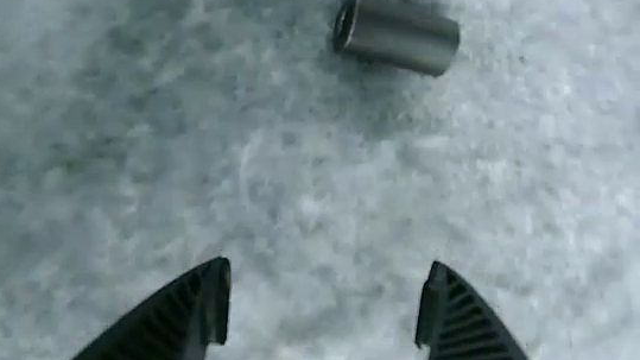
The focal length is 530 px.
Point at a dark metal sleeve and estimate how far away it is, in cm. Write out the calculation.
Pixel: (374, 29)
Endpoints: (336, 20), (456, 49)
Apparent size = √((456 − 336)² + (49 − 20)²) = 123 px
Physical size ≈ 3.5 cm
Depth = focal length × physical size / apparent size = 530 × 3.5 / 123 = 15.1 cm
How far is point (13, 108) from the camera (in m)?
0.143
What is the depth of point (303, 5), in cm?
15.7
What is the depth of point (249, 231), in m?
0.158
